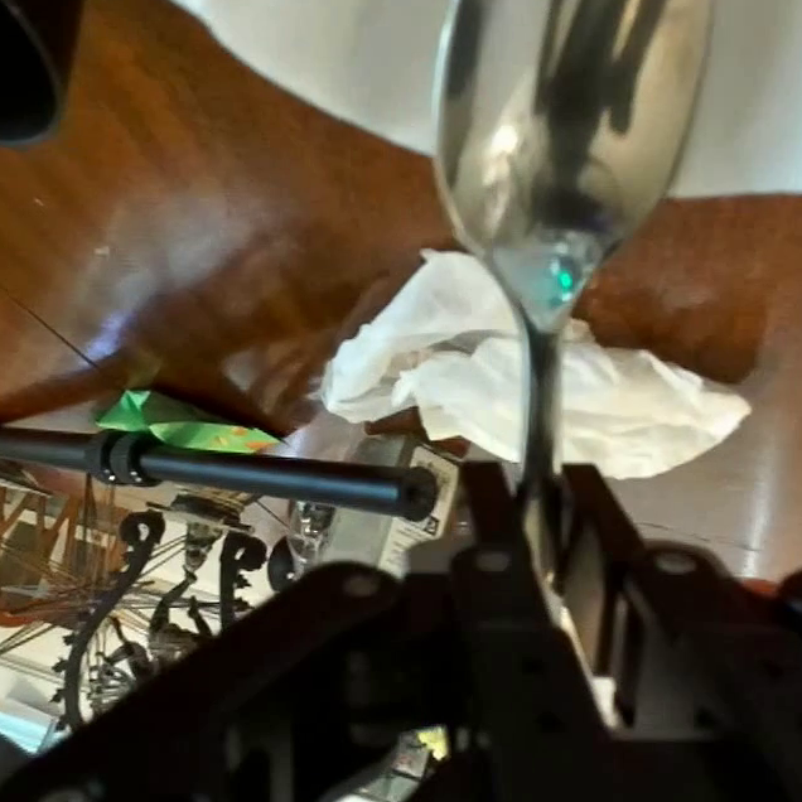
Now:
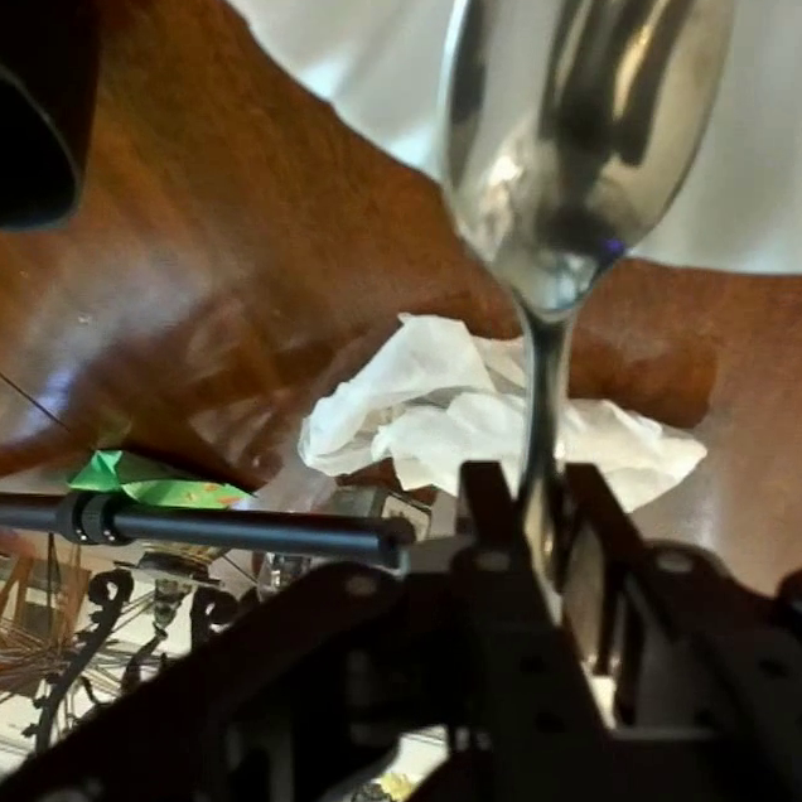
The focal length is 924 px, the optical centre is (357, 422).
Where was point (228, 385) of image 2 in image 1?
[252, 325]
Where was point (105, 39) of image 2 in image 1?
out of view
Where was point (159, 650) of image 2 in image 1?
[189, 592]
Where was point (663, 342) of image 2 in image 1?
[707, 286]
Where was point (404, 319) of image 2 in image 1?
[427, 256]
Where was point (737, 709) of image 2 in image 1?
on the gripper
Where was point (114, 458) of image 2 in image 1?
[141, 398]
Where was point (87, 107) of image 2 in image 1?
[70, 5]
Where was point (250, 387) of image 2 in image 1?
[274, 328]
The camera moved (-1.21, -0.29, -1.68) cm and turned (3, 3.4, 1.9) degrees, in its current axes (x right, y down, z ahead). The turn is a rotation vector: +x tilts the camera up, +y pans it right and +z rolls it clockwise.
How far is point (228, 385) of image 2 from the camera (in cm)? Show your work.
In image 1: (252, 325)
Lens distortion: small
Without the rotation = (252, 325) rotated by (-3, -3.4, -1.9) degrees = (194, 378)
Shift in x = 194 - 228 = -34 px
Pixels from centre = 194 - 357 = -163 px
Depth = (focal length * move right - pixels from centre * move ahead) / shift = (924 * (-1.21) - (-163) * (-1.68)) / (-34) = (-1118.04 - 273.84) / (-34) = -1391.88 / (-34) = 40.9 cm
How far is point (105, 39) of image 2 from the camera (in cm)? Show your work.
In image 1: out of view, so can't triangulate
Depth ~ 21.8 cm
